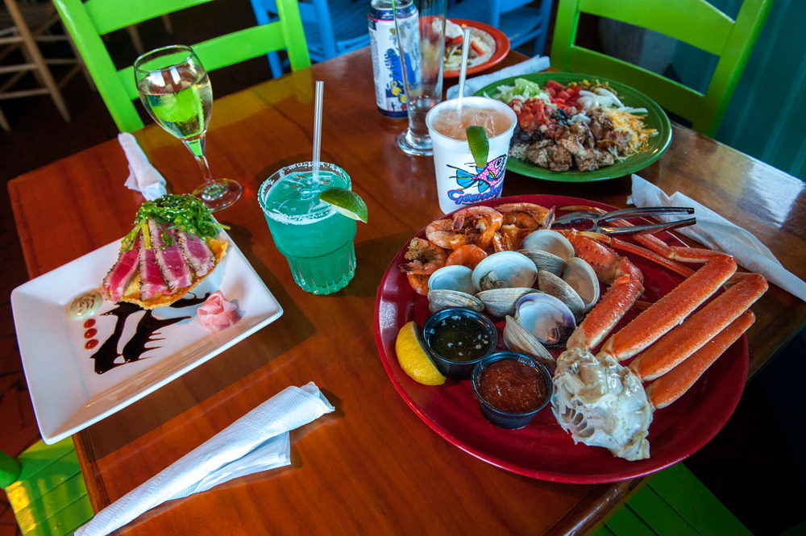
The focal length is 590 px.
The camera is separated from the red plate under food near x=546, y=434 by 18 inches.
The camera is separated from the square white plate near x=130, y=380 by 21 inches.
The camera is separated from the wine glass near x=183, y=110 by 25 inches.
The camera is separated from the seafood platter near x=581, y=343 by 19 inches.
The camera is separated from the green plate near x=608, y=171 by 26 inches.
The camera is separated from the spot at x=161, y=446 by 19 inches.
